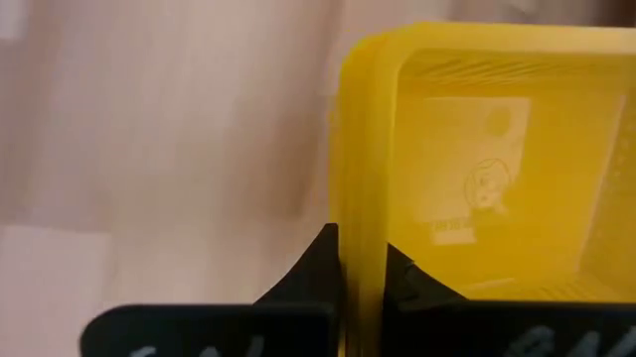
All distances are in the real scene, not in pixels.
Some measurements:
straight-line distance the spot at pixel (328, 238) to the spot at pixel (515, 115): 11.3 centimeters.
the spot at pixel (515, 115) z-depth: 14.7 centimeters.
camera-to-spot at pixel (295, 215) distance: 17.5 centimeters.
the spot at pixel (79, 160) / the spot at pixel (52, 229) distance: 3.2 centimeters.
the spot at pixel (328, 238) depth value: 9.2 centimeters.
